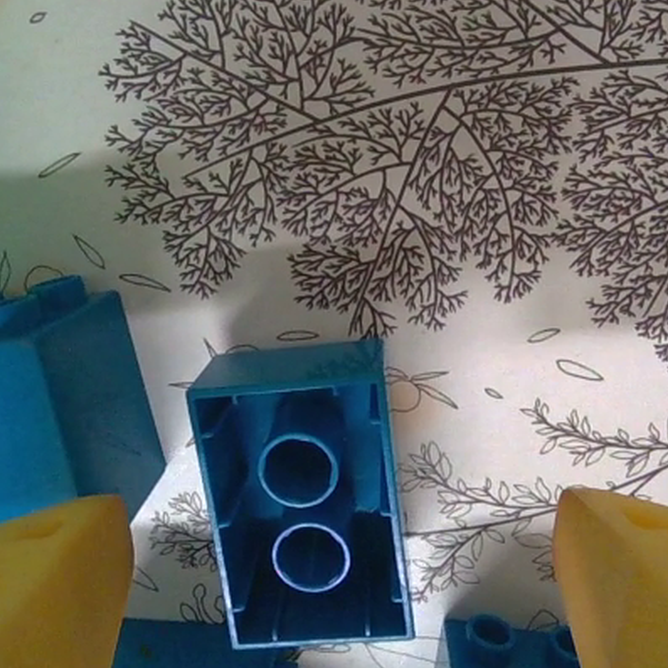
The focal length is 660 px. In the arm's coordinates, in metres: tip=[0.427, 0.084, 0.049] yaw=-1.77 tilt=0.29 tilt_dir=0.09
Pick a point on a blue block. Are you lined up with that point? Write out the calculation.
Blue block: at (290, 424)
Where the gripper would land: (350, 468)
Error right in the picture ≈ -0.010 m
Error up in the picture ≈ 0.008 m
Picture right, in the arm's axes = (cos(yaw), sin(yaw)) = (cos(-1.77), sin(-1.77)) = (-0.198, -0.980)
Picture up, in the arm's axes = (-sin(yaw), cos(yaw)) = (0.980, -0.198)
Move = error right × picture right + error up × picture up = -0.010 × (-0.198, -0.980) + 0.008 × (0.980, -0.198) = (0.010, 0.008) m
Target = tip + move = (0.427, 0.084) + (0.010, 0.008) = (0.437, 0.092) m
Length of the move = √(0.010² + 0.008²) = 0.013 m
Lined up (within 0.02 m)? 0.013 < 0.02, so yes
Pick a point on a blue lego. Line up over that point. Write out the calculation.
Blue lego: at (5, 408)
Where the gripper would land: (350, 468)
Error right in the picture ≈ -0.051 m
Error up in the picture ≈ 0.015 m
Picture right, in the arm's axes = (cos(yaw), sin(yaw)) = (cos(-1.77), sin(-1.77)) = (-0.198, -0.980)
Picture up, in the arm's axes = (-sin(yaw), cos(yaw)) = (0.980, -0.198)
Move = error right × picture right + error up × picture up = -0.051 × (-0.198, -0.980) + 0.015 × (0.980, -0.198) = (0.025, 0.047) m
Target = tip + move = (0.427, 0.084) + (0.025, 0.047) = (0.452, 0.131) m
Length of the move = √(0.025² + 0.047²) = 0.053 m
Lined up before the move (within 0.02 m)? 0.053 ≥ 0.02, so no
